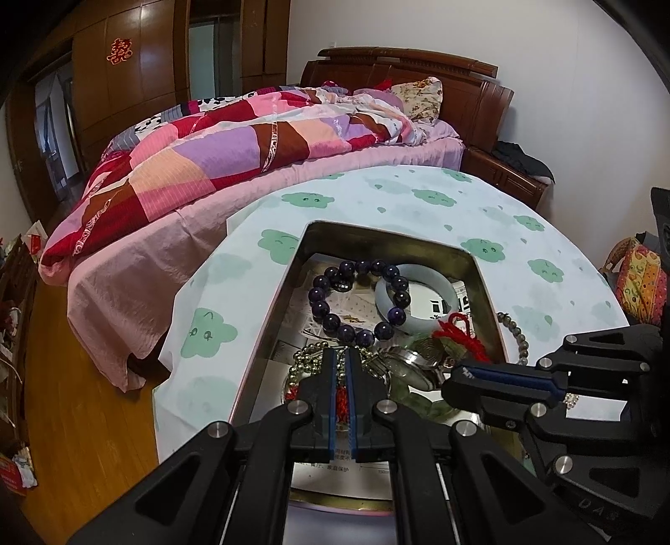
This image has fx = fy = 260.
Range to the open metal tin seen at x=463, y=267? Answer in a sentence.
The distance between the lens and the open metal tin seen at x=463, y=267 is 211 millimetres.
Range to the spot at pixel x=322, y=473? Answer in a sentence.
The distance between the lens and the spot at pixel x=322, y=473 is 113 millimetres.
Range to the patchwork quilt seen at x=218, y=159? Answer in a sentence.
The distance between the lens and the patchwork quilt seen at x=218, y=159 is 596 millimetres.
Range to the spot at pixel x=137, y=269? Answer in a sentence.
The distance between the lens and the spot at pixel x=137, y=269 is 504 millimetres.
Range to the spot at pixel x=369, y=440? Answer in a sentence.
The distance between the lens and the spot at pixel x=369, y=440 is 66 millimetres.
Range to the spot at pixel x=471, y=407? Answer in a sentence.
The distance between the lens and the spot at pixel x=471, y=407 is 94 millimetres.
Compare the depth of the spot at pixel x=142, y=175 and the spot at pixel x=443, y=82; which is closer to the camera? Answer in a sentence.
Comparing how far the spot at pixel x=142, y=175 and the spot at pixel x=443, y=82 are from the camera, the nearer is the spot at pixel x=142, y=175.
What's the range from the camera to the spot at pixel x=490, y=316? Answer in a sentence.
Measured from the camera, the spot at pixel x=490, y=316 is 159 millimetres away.
